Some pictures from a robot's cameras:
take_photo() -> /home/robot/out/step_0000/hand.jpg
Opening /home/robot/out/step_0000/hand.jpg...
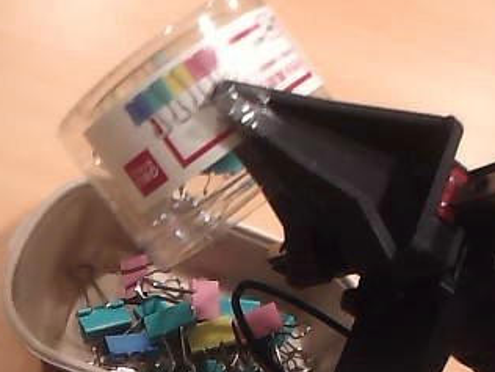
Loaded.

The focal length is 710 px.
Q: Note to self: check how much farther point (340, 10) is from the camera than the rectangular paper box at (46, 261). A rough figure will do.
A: 256 mm
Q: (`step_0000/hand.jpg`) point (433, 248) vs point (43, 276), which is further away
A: Point (43, 276)
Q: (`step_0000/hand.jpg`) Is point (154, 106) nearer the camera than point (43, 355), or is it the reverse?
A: Point (154, 106)
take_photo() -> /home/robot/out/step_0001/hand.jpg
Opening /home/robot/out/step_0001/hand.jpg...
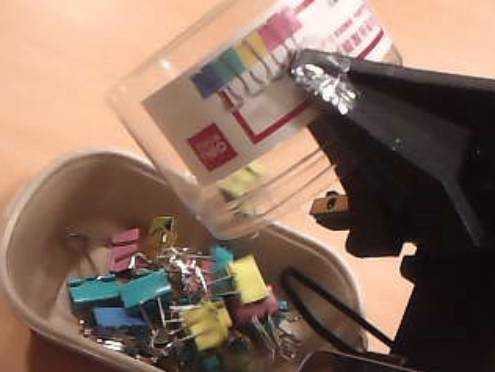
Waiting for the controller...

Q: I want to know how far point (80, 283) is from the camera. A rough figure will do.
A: 374 mm
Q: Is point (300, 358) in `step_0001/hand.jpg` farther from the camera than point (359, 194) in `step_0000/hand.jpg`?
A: Yes
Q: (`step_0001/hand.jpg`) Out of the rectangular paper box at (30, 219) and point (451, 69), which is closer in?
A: The rectangular paper box at (30, 219)
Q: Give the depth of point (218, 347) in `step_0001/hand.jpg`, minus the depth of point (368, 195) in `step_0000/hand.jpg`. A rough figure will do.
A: 123 mm
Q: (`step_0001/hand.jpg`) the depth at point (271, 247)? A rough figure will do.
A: 398 mm
